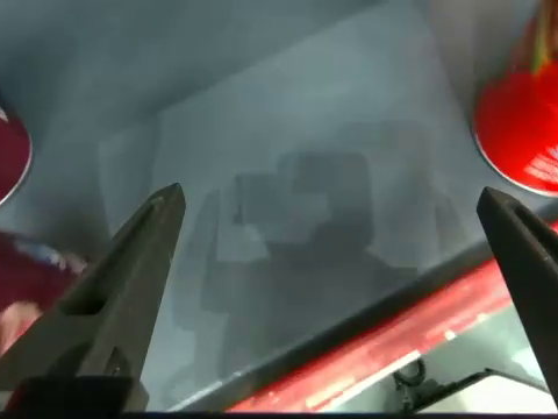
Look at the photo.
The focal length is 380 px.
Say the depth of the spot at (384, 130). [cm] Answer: 18.4 cm.
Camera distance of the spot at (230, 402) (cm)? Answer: 15.8 cm.
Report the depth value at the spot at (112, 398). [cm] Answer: 6.3 cm.
